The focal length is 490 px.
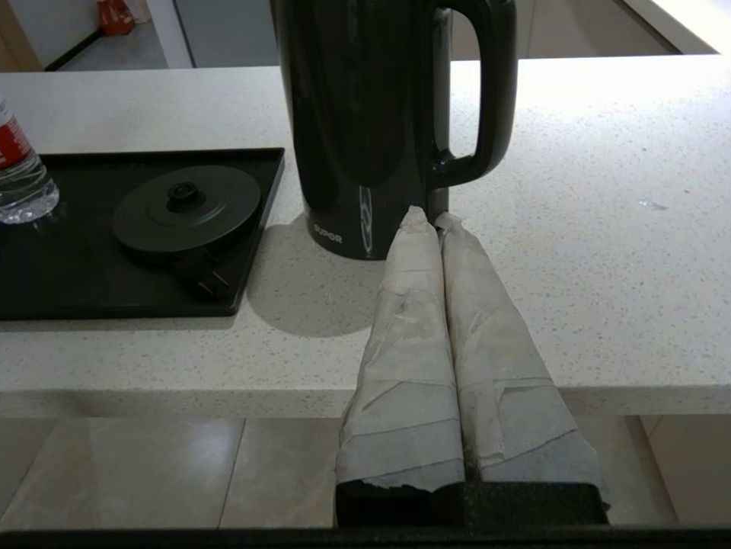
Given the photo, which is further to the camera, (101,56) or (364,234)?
(101,56)

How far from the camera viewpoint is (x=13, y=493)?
3.983 feet

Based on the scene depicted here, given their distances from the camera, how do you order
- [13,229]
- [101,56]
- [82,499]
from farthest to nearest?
[101,56], [82,499], [13,229]

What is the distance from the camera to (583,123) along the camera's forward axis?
575 millimetres

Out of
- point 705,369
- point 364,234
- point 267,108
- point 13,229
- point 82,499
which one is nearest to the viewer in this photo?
point 705,369

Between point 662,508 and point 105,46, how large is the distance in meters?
4.103

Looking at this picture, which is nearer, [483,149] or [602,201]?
[483,149]

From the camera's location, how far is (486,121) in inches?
12.71

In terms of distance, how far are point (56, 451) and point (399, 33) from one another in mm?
1387

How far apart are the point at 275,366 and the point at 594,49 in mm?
1384

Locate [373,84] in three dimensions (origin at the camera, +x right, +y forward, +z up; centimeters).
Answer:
(0.6, 32.7, 12.6)

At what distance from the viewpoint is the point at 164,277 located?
0.430 metres

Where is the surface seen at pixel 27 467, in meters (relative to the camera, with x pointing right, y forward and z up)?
(-0.834, 1.263, -0.479)

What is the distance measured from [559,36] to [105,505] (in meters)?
1.907

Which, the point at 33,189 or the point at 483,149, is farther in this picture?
the point at 33,189

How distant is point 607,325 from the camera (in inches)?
14.17

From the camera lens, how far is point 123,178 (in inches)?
21.71

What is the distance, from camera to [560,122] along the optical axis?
583mm

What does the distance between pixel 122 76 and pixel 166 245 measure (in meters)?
0.436

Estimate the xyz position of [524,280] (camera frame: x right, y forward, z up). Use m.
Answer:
(0.132, 0.400, -0.006)

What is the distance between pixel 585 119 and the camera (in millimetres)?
584

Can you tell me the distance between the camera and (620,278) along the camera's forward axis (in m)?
0.392

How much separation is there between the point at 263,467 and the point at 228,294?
928mm
